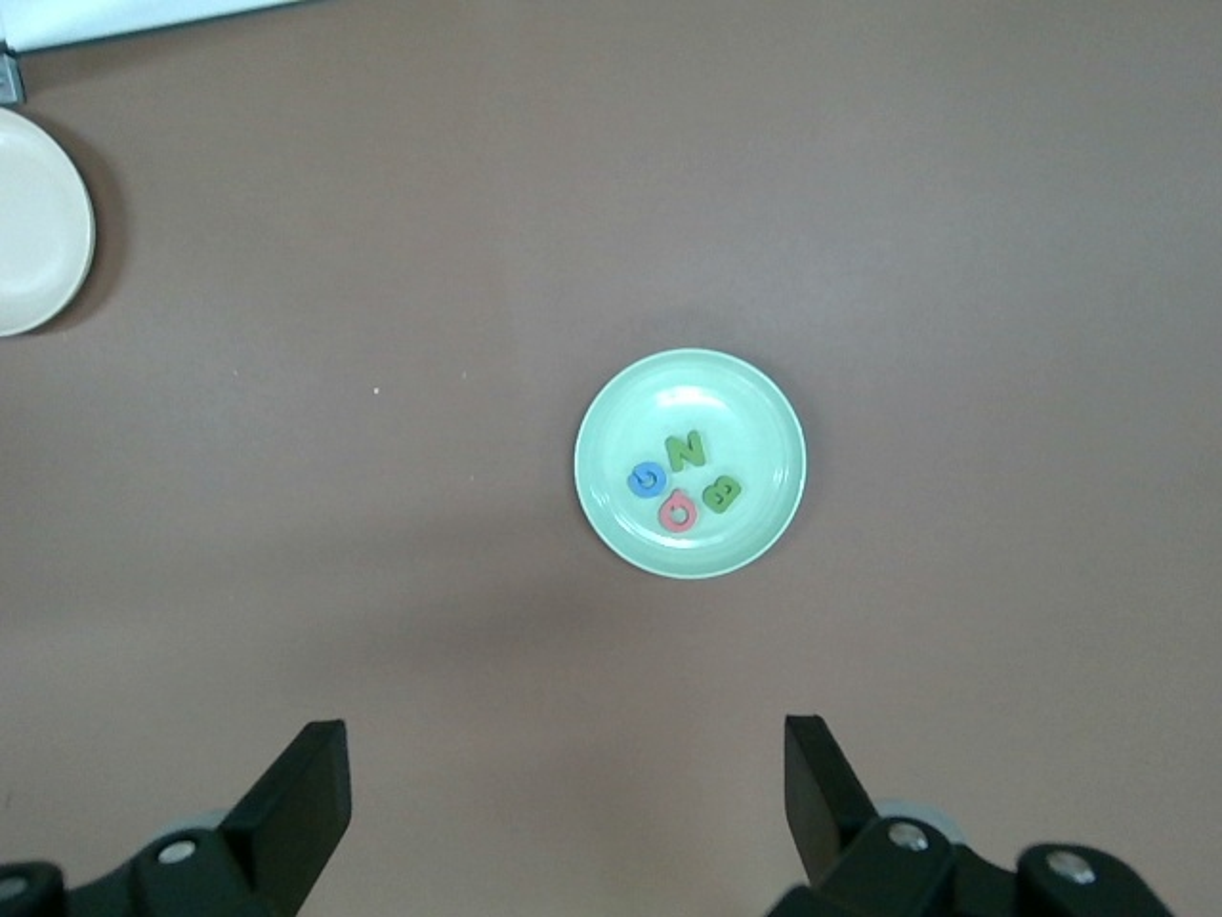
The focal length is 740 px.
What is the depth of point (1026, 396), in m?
0.635
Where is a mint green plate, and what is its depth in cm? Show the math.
Position in the image: (690, 463)
Edge pixels: (575, 464), (804, 464)
Span in pixels = 804 - 575 = 229 px
True span ≈ 19.8 cm
Depth = focal length * true span / span in pixels = 740 * 19.8 / 229 = 64.0 cm
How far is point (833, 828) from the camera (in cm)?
11.5
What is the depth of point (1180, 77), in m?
0.600
